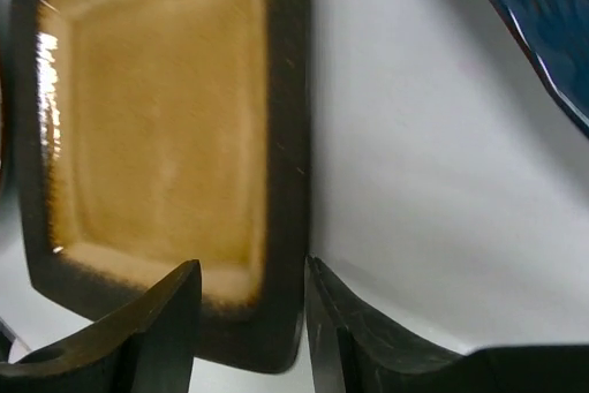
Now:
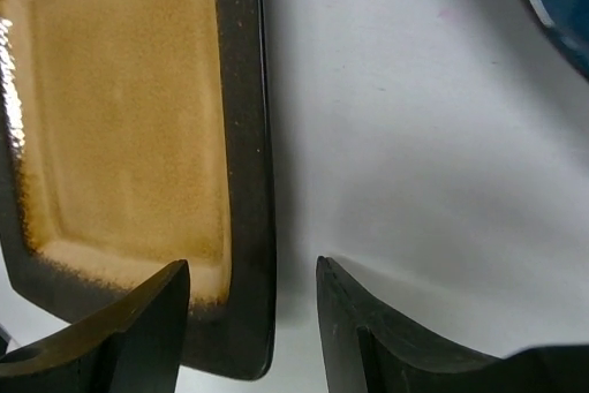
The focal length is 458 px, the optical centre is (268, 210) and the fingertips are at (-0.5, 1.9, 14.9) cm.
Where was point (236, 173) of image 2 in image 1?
[275, 190]
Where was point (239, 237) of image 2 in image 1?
[274, 247]
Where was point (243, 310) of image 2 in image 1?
[272, 312]
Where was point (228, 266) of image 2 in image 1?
[258, 273]
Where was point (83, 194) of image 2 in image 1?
[112, 200]
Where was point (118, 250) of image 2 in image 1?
[145, 254]
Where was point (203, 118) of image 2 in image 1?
[240, 138]
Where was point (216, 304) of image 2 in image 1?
[246, 306]
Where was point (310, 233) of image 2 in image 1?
[339, 250]
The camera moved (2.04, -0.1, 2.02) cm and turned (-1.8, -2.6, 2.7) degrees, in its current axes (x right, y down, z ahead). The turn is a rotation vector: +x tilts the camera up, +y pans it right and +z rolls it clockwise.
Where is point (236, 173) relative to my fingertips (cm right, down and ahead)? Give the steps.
In image 1: (275, 190)
Lens distortion: small
Corrected for the turn = (275, 190) rotated by (1.8, 2.6, -2.7) degrees = (295, 175)
Disparity in x = 295 − 236 = 59 px
Pixels from centre = 295 − 268 = 27 px
Depth = (focal length × move right − pixels from centre × move ahead) ÷ disparity = (458 × 2.04 − 27 × 2.02) ÷ 59 = (934.32 − 54.54) ÷ 59 = 879.78 ÷ 59 = 14.9 cm
Right of the camera = (x − centre x) × depth ÷ focal length = (236 − 268) × 14.9 ÷ 458 = -1.0 cm
Down from the camera = (y − centre y) × depth ÷ focal length = (173 − 210) × 14.9 ÷ 458 = -1.2 cm
Offset = (right, down, depth) − fingertips = (-1.0, -1.2, 14.9) − (-0.5, 1.9, 14.9) = (-0.5, -3.1, 0.0) cm
Is that point where the fingertips would close? no
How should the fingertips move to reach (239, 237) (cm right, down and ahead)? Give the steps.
In image 1: (274, 247)
Lens distortion: small
Corrected for the turn = (274, 247) rotated by (1.8, 2.6, -2.7) degrees = (296, 232)
Disparity in x = 296 − 239 = 57 px
Pixels from centre = 296 − 268 = 28 px
Depth = (focal length × move right − pixels from centre × move ahead) ÷ disparity = (458 × 2.04 − 28 × 2.02) ÷ 57 = (934.32 − 56.56) ÷ 57 = 877.76 ÷ 57 = 15.4 cm
Right of the camera = (x − centre x) × depth ÷ focal length = (239 − 268) × 15.4 ÷ 458 = -1.0 cm
Down from the camera = (y − centre y) × depth ÷ focal length = (237 − 210) × 15.4 ÷ 458 = 0.9 cm
Offset = (right, down, depth) − fingertips = (-1.0, 0.9, 15.4) − (-0.5, 1.9, 14.9) = (-0.5, -1.0, 0.5) cm
Is that point where the fingertips would close? maybe
